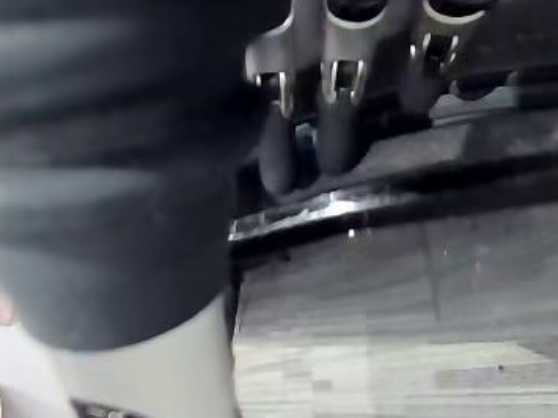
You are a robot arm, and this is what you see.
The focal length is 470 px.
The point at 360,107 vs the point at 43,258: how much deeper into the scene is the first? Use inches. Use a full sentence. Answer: The camera's distance to the point at 360,107 is greater than its distance to the point at 43,258 by 2.4 inches.
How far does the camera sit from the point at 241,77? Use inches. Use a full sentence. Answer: In camera coordinates, the point at 241,77 has a depth of 2.4 inches.
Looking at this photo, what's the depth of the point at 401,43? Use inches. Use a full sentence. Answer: Along the camera's viewing axis, the point at 401,43 is 4.1 inches out.
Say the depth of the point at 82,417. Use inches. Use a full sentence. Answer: In this image, the depth of the point at 82,417 is roughly 3.0 inches.
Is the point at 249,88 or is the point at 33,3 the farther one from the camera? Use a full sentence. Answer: Comparing the point at 33,3 and the point at 249,88, the more distant object is the point at 249,88.
